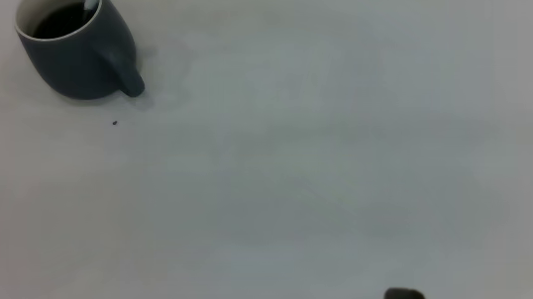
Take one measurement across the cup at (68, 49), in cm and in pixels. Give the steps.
Actual size ≈ 9.3 cm
Edge pixels: (34, 66), (124, 22)
Size in pixels = sqrt((124 - 34)^2 + (66 - 22)^2) = 100 px
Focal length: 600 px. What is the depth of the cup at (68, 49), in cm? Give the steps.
Depth = focal length * actual size / size in pixels = 600 * 9.3 / 100 = 55.8 cm
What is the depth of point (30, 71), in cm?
62.5
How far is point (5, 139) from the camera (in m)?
0.586
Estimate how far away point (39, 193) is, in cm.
55.3
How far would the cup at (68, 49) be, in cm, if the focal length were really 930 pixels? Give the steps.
Depth = focal length * actual size / size in pixels = 930 * 9.3 / 100 = 86.5 cm
